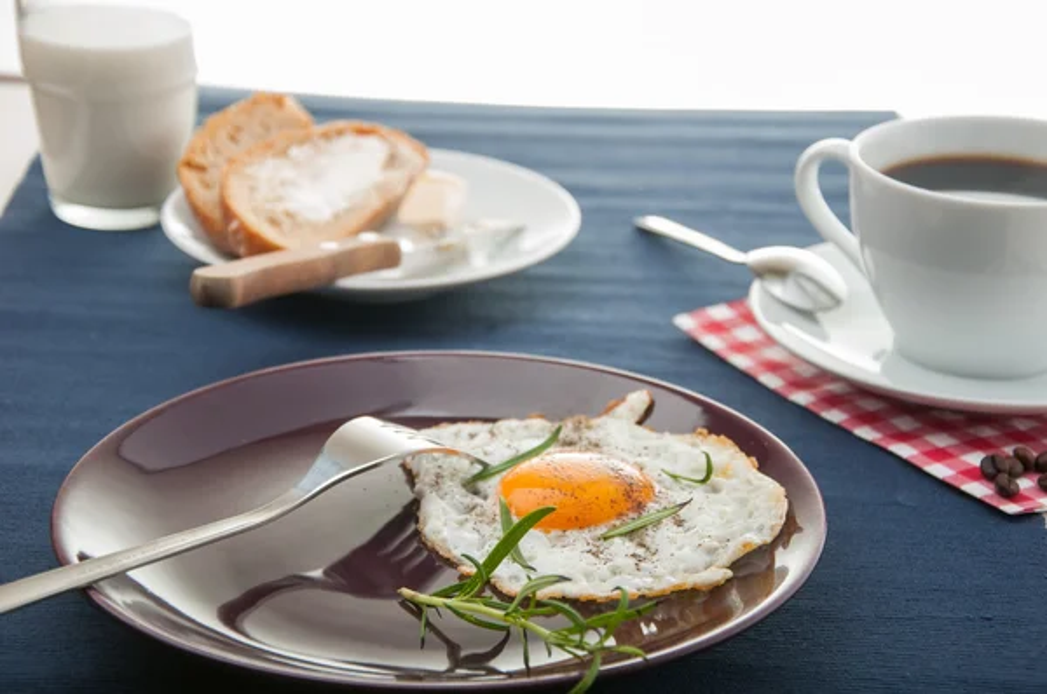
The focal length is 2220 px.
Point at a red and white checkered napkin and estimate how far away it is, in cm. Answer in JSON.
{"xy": [876, 412], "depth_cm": 84.5}
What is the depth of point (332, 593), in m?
0.70
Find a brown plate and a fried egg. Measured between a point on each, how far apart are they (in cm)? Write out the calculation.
Brown plate: at (367, 525), depth: about 73.1 cm
Fried egg: at (597, 503), depth: about 72.6 cm
Offset in the image plane: about 7.6 cm
Depth offset = 73.1 - 72.6 = 0.5 cm
Total distance = sqrt(offset in the image plane^2 + depth offset^2) = sqrt(7.6^2 + 0.5^2) = 7.6 cm
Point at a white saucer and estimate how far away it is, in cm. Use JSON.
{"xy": [482, 203], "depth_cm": 101.4}
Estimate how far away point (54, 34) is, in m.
1.02
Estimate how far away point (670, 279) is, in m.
0.96
